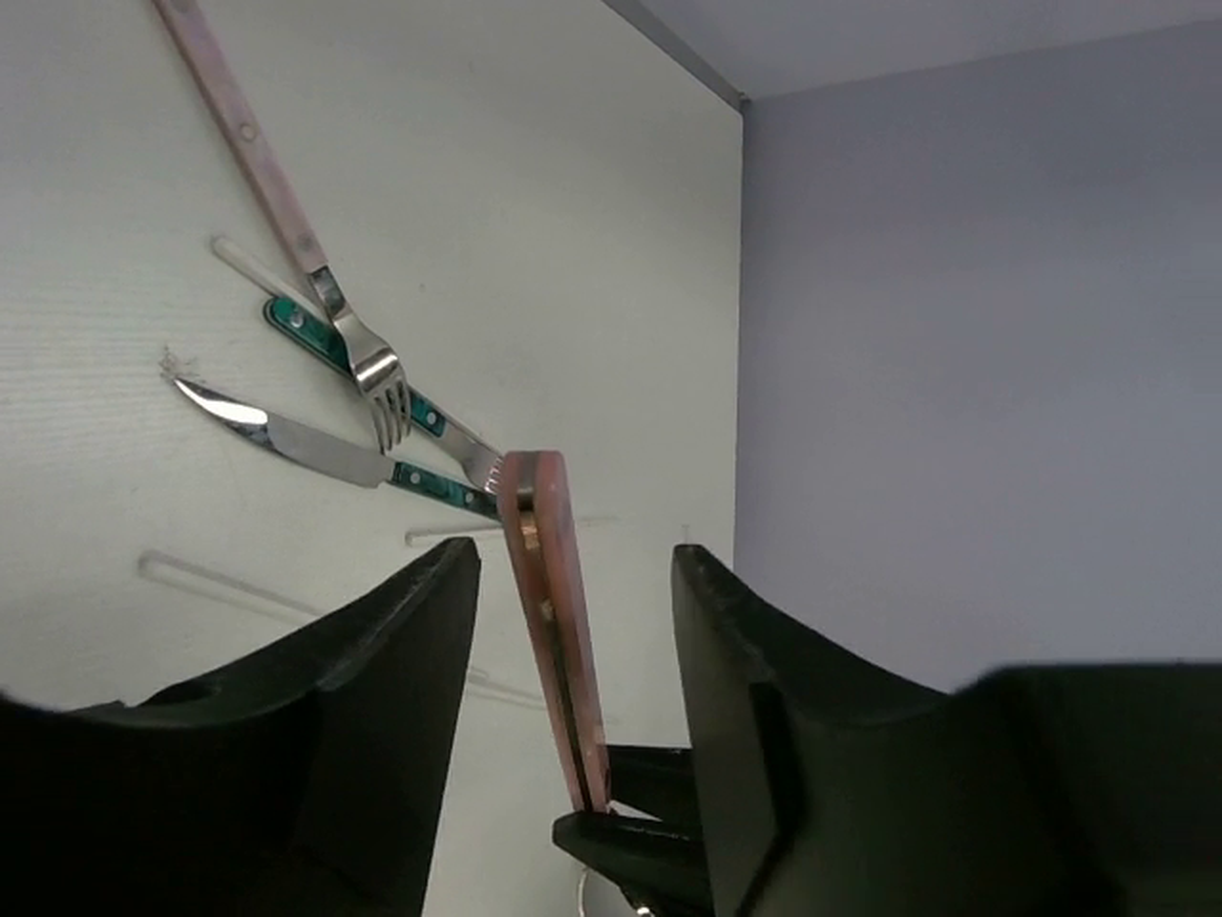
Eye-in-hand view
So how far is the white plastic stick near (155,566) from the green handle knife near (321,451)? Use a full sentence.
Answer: The 3D distance between the white plastic stick near (155,566) and the green handle knife near (321,451) comes to 86 millimeters.
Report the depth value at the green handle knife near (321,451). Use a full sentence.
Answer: In this image, the depth of the green handle knife near (321,451) is roughly 342 millimeters.
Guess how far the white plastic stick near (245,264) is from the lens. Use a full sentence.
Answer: The distance between the lens and the white plastic stick near (245,264) is 299 millimeters.
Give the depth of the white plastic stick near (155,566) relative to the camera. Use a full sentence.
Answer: The distance from the camera to the white plastic stick near (155,566) is 280 millimeters.
